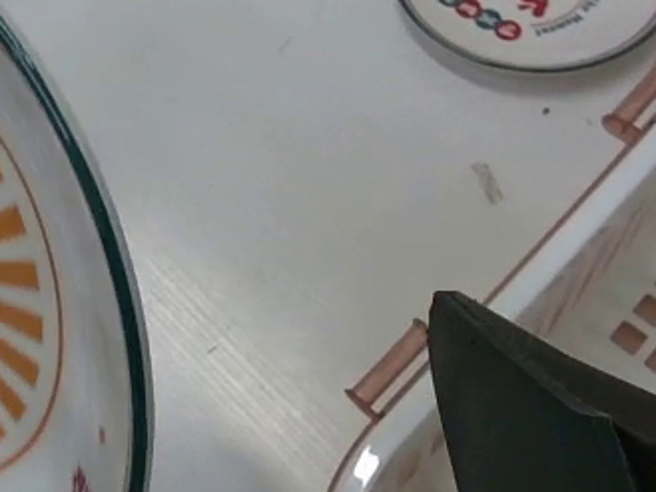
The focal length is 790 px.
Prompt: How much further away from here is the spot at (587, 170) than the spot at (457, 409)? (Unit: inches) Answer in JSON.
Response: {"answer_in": 15.0}

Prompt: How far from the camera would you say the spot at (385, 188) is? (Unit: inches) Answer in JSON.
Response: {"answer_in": 20.3}

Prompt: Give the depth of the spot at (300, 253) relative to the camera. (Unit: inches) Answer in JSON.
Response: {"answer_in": 19.7}

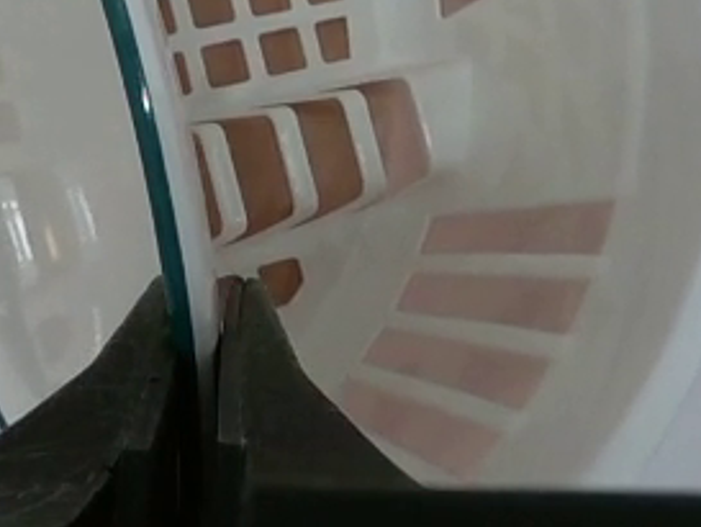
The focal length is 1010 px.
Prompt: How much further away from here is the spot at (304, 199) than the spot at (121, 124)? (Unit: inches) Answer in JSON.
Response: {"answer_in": 5.3}

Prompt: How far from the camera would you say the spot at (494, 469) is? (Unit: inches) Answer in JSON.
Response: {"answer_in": 9.5}

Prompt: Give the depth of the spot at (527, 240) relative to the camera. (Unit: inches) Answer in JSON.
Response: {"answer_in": 11.2}

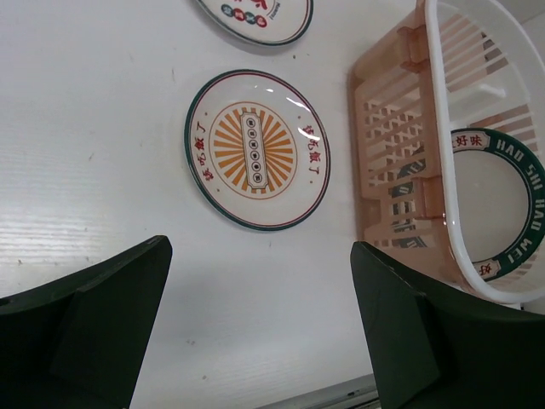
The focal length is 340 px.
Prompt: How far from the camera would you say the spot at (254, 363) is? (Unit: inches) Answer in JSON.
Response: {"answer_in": 14.9}

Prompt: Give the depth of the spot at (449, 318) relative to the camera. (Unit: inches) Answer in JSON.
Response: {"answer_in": 2.6}

